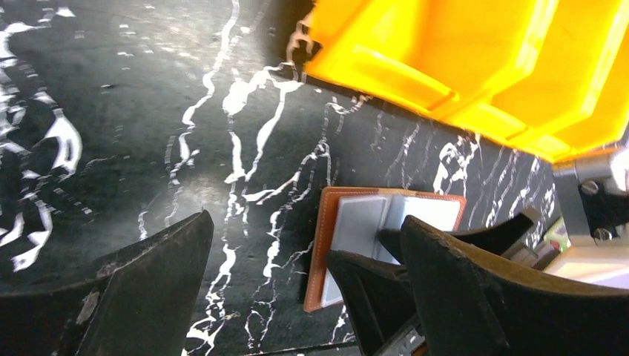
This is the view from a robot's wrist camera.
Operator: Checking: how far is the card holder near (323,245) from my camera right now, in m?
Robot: Roughly 0.255 metres.
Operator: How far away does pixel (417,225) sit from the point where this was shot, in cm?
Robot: Roughly 12.7 centimetres.
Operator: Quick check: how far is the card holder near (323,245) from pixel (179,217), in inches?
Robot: Roughly 4.5 inches.
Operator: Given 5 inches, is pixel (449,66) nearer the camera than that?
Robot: No.
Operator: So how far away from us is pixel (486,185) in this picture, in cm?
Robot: Roughly 37.0 centimetres.
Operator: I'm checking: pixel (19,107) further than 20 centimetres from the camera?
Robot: No.
